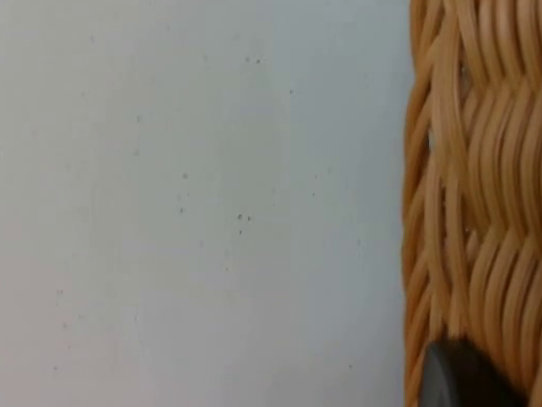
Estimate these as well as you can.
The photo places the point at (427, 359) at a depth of 116 mm.
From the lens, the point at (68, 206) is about 197 mm away.
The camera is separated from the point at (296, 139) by 235 mm.
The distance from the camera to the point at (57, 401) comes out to 197 mm.
